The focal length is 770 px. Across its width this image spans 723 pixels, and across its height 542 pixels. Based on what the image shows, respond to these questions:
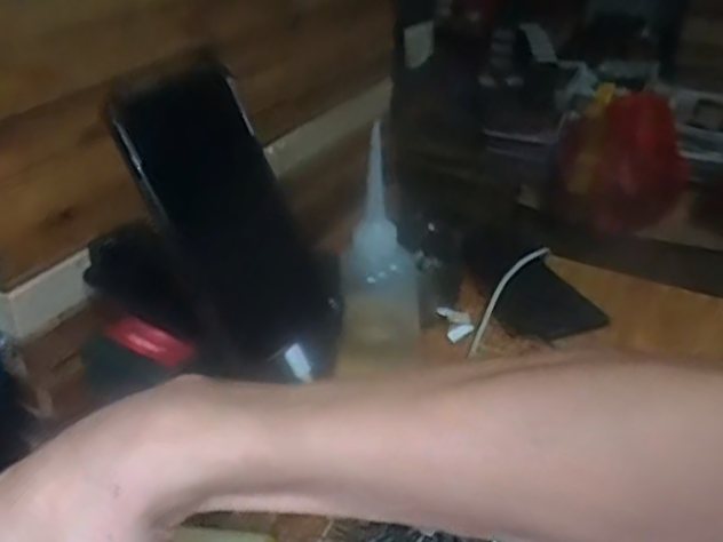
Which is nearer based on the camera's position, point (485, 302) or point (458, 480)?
point (458, 480)

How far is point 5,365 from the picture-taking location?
0.429 m

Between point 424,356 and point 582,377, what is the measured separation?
1.037ft

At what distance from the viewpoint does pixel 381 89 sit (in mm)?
716

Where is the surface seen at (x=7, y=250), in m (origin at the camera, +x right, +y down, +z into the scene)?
(-0.183, -0.010, 0.400)

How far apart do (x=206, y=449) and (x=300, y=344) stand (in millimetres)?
150

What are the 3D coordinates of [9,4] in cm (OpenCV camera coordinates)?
(-16.7, -12.7, 36.8)

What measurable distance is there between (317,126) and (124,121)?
1.111ft

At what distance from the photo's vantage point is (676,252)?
1.881 meters

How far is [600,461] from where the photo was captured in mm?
249

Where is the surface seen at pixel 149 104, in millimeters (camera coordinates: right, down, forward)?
(-99, -77, 360)

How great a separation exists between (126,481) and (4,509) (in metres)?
0.051

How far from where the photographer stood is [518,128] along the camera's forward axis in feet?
6.852

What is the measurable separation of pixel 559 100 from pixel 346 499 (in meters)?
1.958

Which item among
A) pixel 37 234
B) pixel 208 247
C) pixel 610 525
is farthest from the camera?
pixel 37 234

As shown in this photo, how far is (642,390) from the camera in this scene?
0.257 meters

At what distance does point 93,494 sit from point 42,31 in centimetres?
24.1

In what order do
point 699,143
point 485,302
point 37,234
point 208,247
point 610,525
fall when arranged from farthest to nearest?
point 699,143
point 485,302
point 37,234
point 208,247
point 610,525

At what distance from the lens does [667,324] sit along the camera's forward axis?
2.078 ft

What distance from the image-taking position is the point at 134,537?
0.264 m

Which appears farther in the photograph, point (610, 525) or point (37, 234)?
point (37, 234)

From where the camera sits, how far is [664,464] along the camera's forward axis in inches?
9.73
